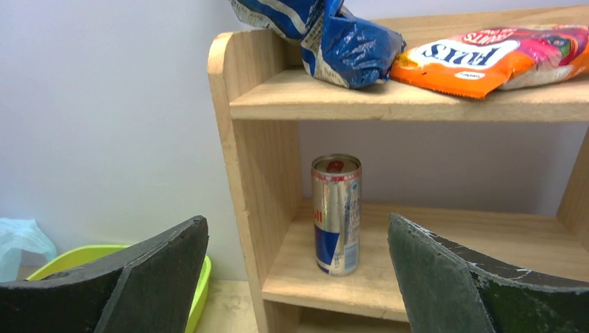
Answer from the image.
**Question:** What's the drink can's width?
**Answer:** It measures about 4.8cm.

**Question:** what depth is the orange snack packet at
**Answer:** About 22.0cm.

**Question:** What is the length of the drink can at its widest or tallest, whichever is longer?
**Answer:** Approximately 13.8cm.

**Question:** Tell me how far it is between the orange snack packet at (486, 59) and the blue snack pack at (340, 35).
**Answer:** Just about 11.1cm.

